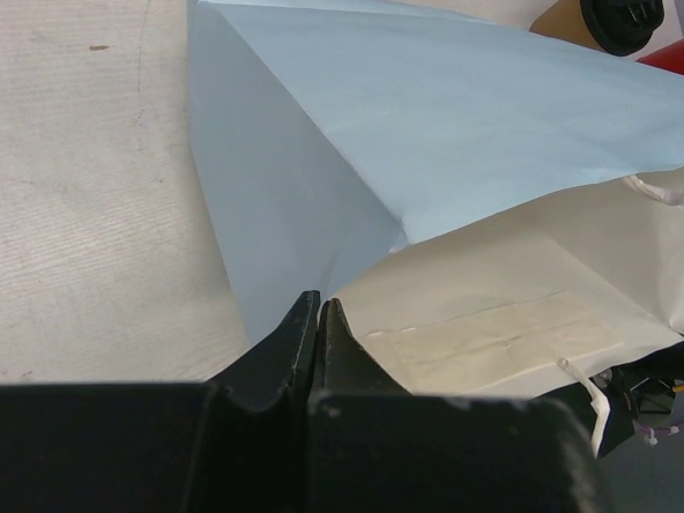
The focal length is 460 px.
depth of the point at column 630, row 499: 20.2 in
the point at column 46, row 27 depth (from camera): 12.0 in
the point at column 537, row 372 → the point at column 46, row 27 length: 14.8 in
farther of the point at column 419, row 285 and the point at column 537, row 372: the point at column 419, row 285
